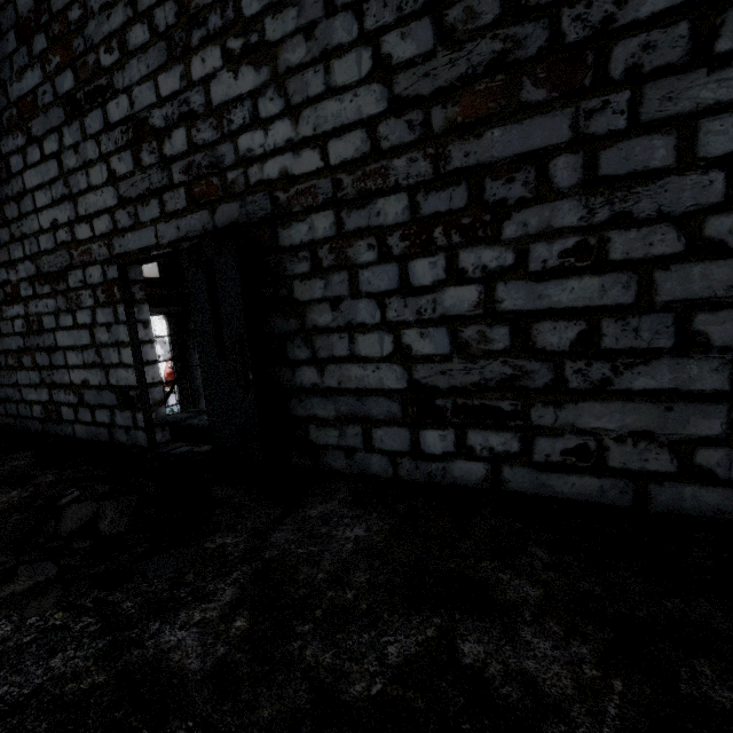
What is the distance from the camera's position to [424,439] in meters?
2.86

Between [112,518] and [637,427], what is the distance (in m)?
3.51

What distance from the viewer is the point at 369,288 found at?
2854 mm

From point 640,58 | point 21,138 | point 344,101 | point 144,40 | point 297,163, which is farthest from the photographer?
point 21,138

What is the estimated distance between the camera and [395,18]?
2.46 meters

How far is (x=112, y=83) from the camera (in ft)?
12.1

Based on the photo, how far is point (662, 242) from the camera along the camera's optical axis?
205cm

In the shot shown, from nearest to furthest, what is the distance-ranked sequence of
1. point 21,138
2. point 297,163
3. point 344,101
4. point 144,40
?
point 344,101, point 297,163, point 144,40, point 21,138

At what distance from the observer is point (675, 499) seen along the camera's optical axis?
2217 millimetres

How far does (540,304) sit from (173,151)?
357cm

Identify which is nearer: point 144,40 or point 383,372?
point 383,372

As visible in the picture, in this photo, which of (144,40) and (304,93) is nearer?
(304,93)

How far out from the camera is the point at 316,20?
2689mm

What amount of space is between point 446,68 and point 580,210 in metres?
1.27

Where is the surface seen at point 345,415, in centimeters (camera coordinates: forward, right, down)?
(314, -18, 42)

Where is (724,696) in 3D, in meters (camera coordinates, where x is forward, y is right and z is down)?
(1.25, 1.22, 1.13)

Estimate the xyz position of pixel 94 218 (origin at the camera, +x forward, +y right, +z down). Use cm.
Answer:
(417, -309, -169)

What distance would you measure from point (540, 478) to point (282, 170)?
3085 millimetres

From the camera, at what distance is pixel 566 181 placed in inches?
86.4

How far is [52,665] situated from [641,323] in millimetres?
3405

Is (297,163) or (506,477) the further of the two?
(297,163)

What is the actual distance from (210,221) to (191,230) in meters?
0.26

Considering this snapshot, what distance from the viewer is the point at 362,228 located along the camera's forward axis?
9.18 ft
